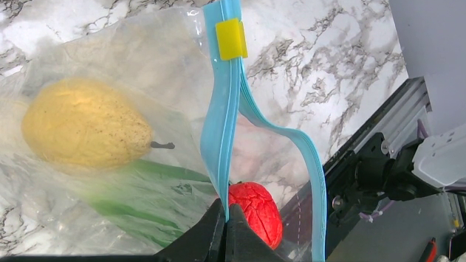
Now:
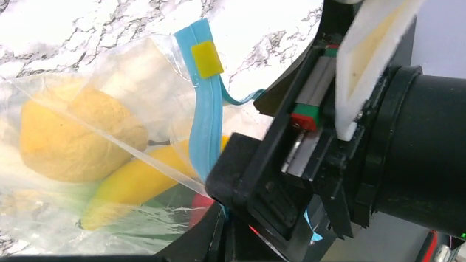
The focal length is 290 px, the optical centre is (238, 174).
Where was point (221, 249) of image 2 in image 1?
on the gripper
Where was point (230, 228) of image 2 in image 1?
on the gripper
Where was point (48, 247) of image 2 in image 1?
[52, 249]
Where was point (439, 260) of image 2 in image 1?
out of view
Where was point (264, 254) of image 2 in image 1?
on the gripper
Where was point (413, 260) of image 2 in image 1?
out of view
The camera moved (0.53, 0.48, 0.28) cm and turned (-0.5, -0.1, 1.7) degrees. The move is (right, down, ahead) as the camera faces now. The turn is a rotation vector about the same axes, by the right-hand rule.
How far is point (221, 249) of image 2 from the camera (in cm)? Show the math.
Same point in image 1: it moves with the camera, so can't triangulate
Estimated depth ≈ 8.8 cm
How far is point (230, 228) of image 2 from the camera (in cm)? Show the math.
Same point in image 1: it moves with the camera, so can't triangulate
Estimated depth ≈ 10.4 cm
